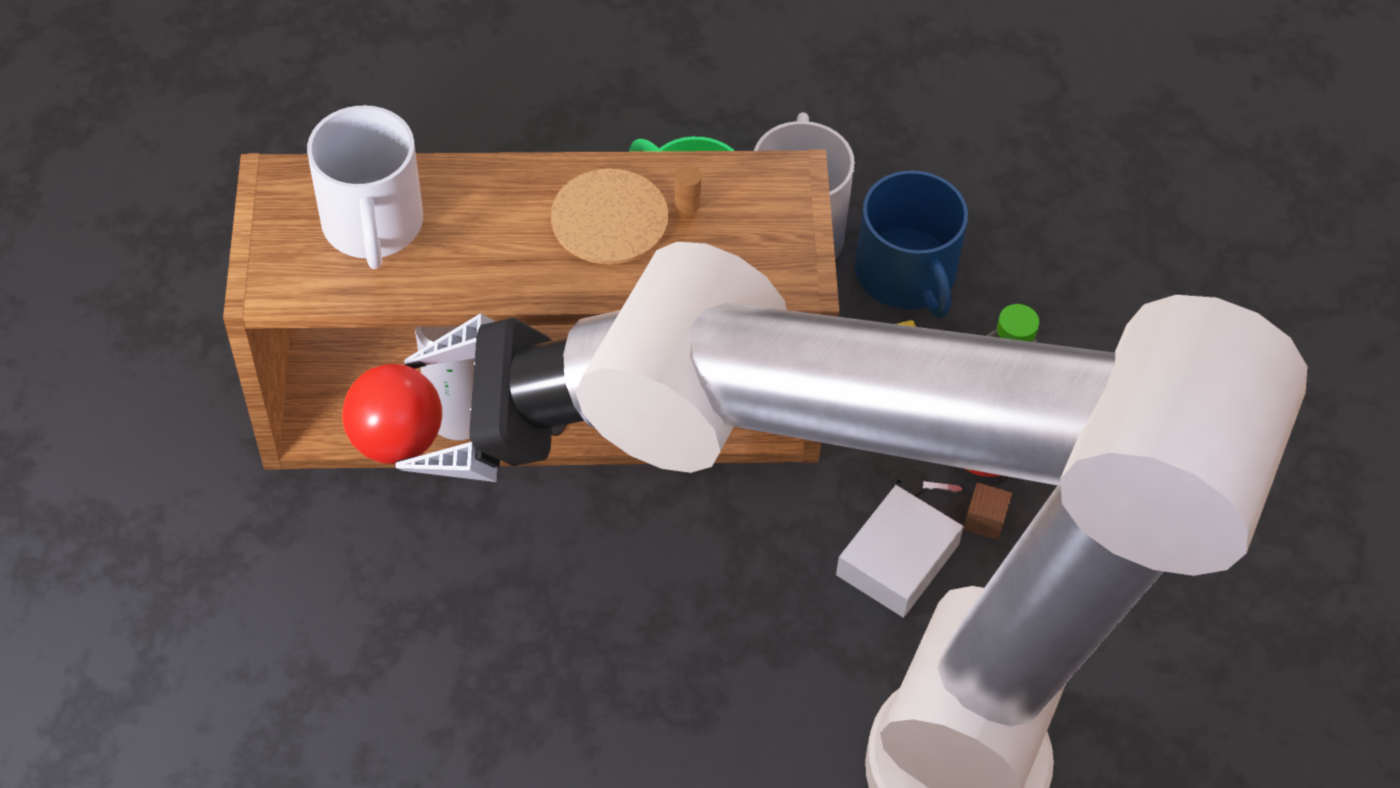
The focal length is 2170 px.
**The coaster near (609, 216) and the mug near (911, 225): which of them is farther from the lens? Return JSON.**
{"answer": "mug"}

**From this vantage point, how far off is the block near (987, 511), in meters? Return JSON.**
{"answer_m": 1.73}

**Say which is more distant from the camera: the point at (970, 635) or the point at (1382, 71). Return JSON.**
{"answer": "point at (1382, 71)"}

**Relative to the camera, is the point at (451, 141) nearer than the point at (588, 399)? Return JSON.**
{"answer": false}

